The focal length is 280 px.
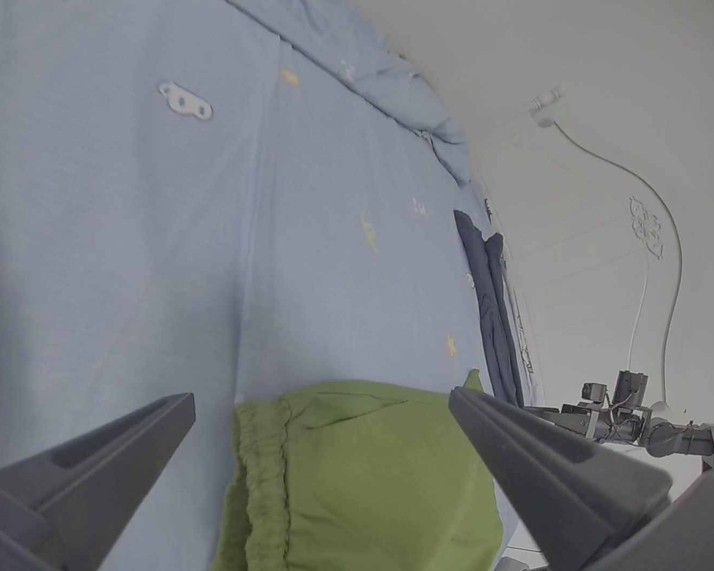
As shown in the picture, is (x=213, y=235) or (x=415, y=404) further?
(x=415, y=404)

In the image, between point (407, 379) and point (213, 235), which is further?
point (407, 379)

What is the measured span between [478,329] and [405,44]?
1491mm

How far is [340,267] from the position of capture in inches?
10.22

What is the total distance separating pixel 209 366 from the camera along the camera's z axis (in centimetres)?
14.2

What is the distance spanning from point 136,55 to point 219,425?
0.942 feet

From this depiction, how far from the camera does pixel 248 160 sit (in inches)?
8.17

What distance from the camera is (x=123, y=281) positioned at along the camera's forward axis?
0.378ft

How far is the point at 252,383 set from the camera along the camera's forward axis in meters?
0.16

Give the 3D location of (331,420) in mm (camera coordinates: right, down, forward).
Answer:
(-16, 94, 184)

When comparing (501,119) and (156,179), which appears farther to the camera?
(501,119)

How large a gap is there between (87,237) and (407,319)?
0.31m

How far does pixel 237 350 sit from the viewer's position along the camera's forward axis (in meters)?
0.16

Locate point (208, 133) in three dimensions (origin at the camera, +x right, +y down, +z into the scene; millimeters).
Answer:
(-116, -121, 182)

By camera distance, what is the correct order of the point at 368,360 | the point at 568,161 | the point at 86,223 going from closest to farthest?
the point at 86,223 < the point at 368,360 < the point at 568,161

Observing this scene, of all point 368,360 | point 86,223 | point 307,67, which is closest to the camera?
point 86,223

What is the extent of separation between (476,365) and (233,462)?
1.448ft

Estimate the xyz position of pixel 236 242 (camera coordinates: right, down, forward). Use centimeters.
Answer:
(-8.3, -2.9, 17.9)

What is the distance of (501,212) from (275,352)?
116.3cm

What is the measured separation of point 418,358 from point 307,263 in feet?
0.59

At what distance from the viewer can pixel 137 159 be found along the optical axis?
133 millimetres

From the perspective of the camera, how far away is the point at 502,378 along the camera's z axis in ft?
1.85

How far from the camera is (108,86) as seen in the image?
11.9 cm
